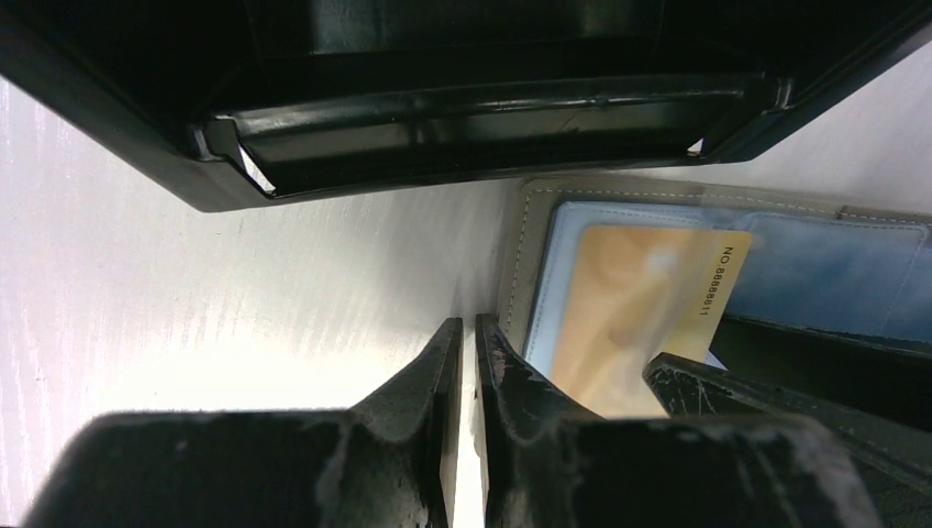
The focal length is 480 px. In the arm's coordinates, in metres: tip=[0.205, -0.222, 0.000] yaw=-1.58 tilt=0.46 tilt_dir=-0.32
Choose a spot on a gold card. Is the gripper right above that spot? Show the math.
Gold card: pixel (655, 275)
Where the gripper would land: (467, 324)
Gap right in the image ≈ 0.059 m
Gap up in the image ≈ 0.015 m
Image right, in the arm's axes = (cos(yaw), sin(yaw)) = (cos(-1.58), sin(-1.58)) = (-0.009, -1.000)
Image up, in the arm's axes = (-sin(yaw), cos(yaw)) = (1.000, -0.009)
Move = gap right * image right + gap up * image up = 0.059 * (-0.009, -1.000) + 0.015 * (1.000, -0.009) = (0.014, -0.059) m
New position = tip + move = (0.205, -0.222) + (0.014, -0.059) = (0.219, -0.281) m
Distance to move = sqrt(0.014^2 + (-0.059)^2) = 0.061 m
Lined up (within 0.02 m)? 0.061 >= 0.02, so no
